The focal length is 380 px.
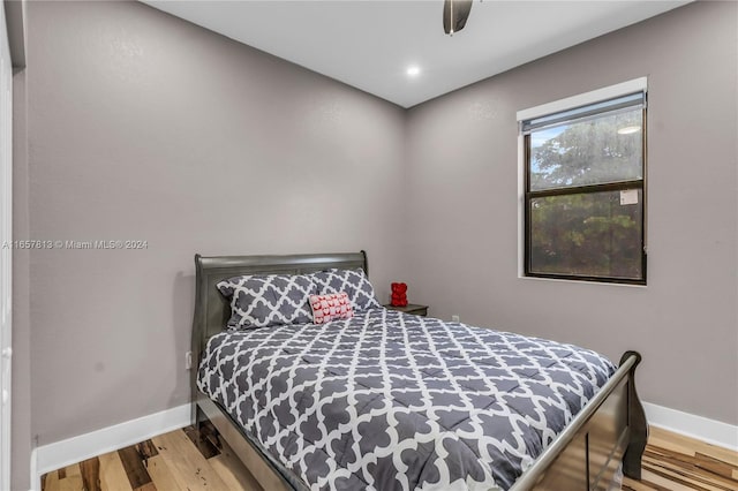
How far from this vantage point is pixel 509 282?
3230 mm

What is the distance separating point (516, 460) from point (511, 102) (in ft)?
9.49

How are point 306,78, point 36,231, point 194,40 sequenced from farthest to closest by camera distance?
1. point 306,78
2. point 194,40
3. point 36,231

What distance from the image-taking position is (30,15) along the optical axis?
199 cm

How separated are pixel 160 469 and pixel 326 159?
248 cm

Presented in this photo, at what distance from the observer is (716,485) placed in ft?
6.28

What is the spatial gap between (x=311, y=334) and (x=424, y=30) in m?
2.18

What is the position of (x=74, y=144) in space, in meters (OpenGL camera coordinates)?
(-1.65, 0.56, -2.11)

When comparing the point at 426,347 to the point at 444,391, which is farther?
the point at 426,347

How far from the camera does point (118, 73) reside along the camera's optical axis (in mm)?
2268

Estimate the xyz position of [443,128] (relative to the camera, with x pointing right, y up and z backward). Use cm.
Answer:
(73, 115, -371)

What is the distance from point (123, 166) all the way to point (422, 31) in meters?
2.14

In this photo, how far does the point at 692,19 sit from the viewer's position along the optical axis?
2.36 meters

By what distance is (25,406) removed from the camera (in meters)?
1.63

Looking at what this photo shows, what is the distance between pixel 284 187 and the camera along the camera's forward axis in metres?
3.05

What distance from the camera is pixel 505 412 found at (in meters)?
1.27

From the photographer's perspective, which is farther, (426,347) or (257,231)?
(257,231)

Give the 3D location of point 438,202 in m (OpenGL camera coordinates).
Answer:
(0.69, 0.43, -3.75)

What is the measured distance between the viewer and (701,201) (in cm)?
233

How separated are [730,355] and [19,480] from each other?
3726mm

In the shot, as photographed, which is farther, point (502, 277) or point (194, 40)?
point (502, 277)

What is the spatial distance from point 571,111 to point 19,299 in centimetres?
354

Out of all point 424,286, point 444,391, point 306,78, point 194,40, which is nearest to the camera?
point 444,391
